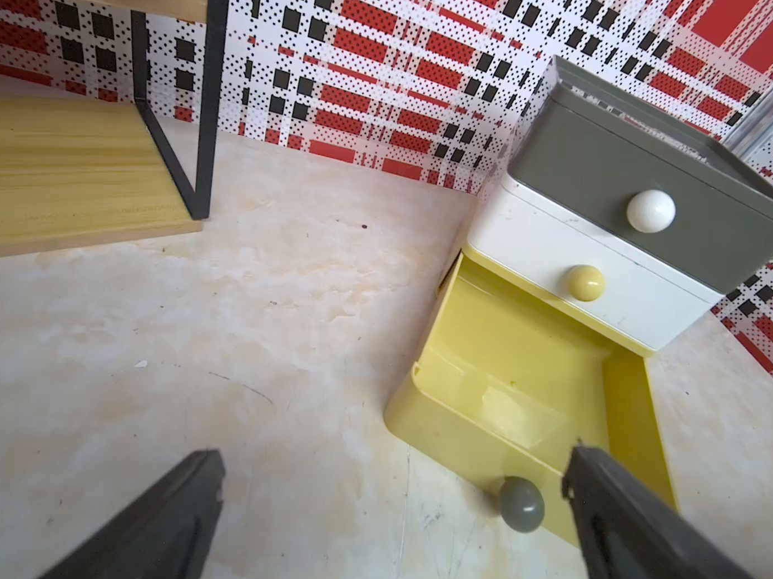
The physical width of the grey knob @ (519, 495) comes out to 2.8 cm.
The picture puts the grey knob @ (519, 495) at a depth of 23.6 cm.
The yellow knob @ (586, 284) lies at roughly 30.1 cm from the camera.
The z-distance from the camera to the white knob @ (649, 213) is 26.1 cm.
